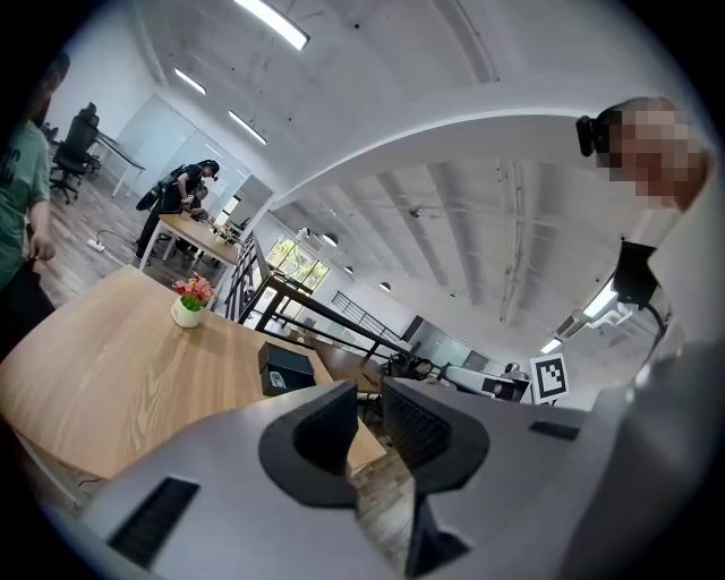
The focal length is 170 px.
### Depth-wise, pixel (327, 408) or the box at pixel (286, 368): which comes first? Answer in a sentence.
The nearer one is pixel (327, 408).

### Distance of pixel (378, 304) from the lens (feet)? No need to be exact. Answer in a sentence.
The depth is 22 feet.

### Depth of pixel (494, 331) from the viewer (feet)? No need to be exact. Answer in a sentence.
I'd say 16 feet.

### Find the distance between pixel (308, 303) and the camera. Answer in feet. No need to be exact. Answer in a sentence.
The depth is 5 feet.

### I'm trying to figure out if pixel (432, 364) or pixel (515, 370) is closer to the camera. Which? Tell me briefly.
Looks like pixel (515, 370).

